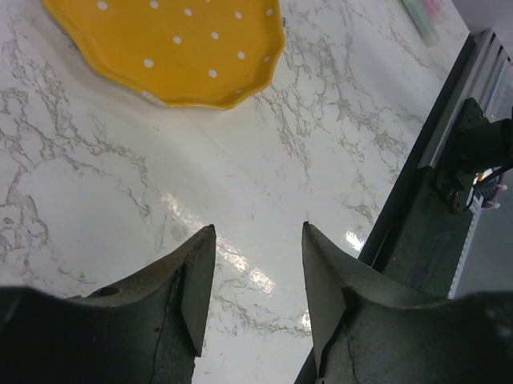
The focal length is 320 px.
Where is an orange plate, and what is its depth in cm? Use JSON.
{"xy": [168, 48], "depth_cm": 25.4}
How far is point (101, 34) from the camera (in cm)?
23.0
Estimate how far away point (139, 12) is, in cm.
24.6
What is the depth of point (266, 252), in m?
0.285
